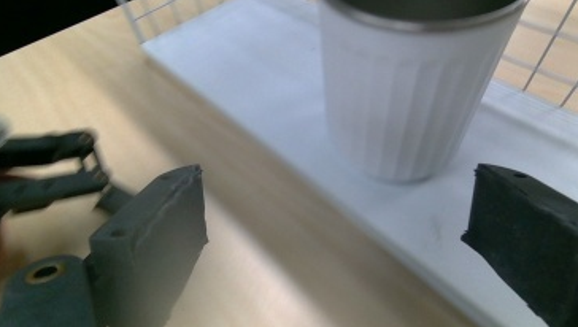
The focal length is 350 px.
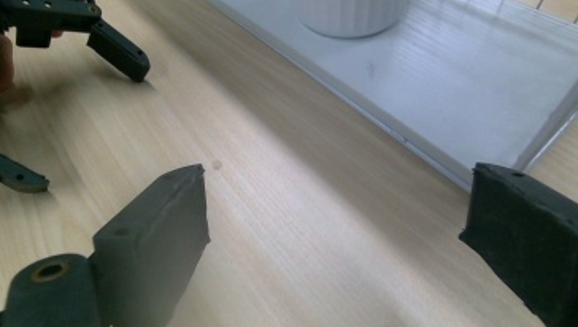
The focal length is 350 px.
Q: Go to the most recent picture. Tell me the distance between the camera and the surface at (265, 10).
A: 26.1 cm
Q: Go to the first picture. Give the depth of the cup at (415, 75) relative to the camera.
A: 13.2 cm
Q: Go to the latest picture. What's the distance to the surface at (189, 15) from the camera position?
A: 29.5 cm
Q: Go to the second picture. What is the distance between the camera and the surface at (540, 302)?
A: 7.2 cm
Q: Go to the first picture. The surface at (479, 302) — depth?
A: 15.3 cm
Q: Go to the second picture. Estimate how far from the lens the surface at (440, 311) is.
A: 14.2 cm
